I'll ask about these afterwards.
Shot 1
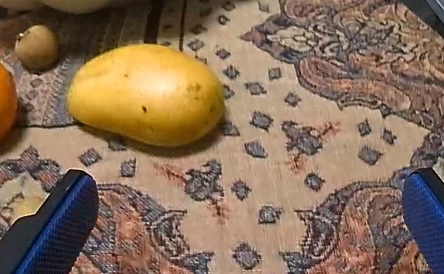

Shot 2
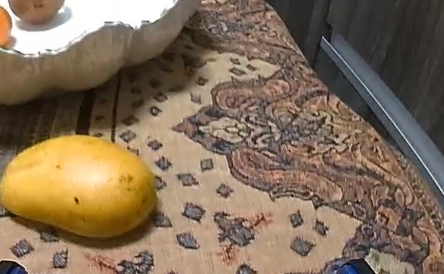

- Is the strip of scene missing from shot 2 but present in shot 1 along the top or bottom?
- Bottom
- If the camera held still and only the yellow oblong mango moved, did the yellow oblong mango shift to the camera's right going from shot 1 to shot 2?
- No
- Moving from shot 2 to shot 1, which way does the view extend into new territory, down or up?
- Down
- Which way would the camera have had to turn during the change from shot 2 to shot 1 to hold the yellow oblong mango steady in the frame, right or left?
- Right
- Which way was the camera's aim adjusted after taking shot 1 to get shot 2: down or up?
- Up
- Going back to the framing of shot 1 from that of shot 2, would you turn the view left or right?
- Left
